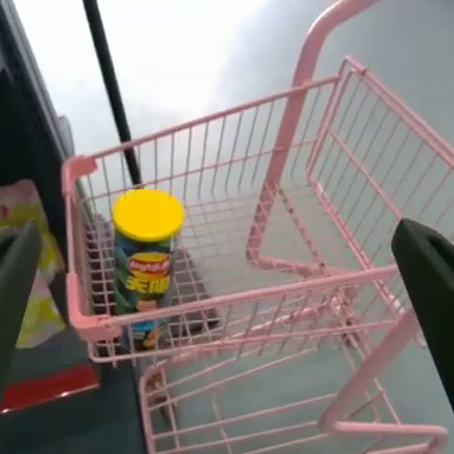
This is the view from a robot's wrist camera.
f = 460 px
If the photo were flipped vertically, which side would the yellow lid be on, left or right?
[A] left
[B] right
A
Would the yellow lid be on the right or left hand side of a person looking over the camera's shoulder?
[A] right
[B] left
B
